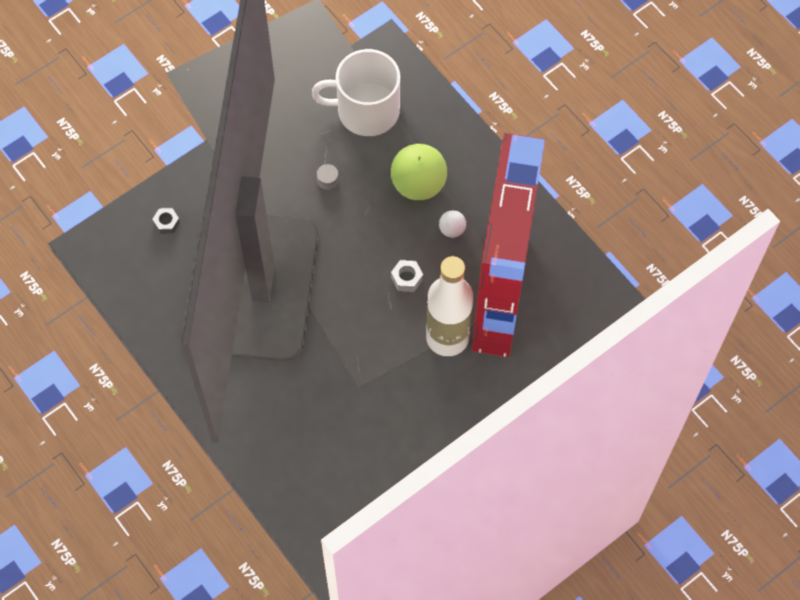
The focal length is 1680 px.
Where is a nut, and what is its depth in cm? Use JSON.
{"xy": [168, 227], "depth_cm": 240.4}
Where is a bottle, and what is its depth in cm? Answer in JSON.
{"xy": [449, 310], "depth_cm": 220.7}
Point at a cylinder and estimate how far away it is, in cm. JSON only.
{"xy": [327, 177], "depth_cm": 243.1}
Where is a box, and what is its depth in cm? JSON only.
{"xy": [507, 243], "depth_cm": 208.7}
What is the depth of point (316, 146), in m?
2.476
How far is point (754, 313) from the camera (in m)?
3.231
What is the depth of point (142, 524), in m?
3.061
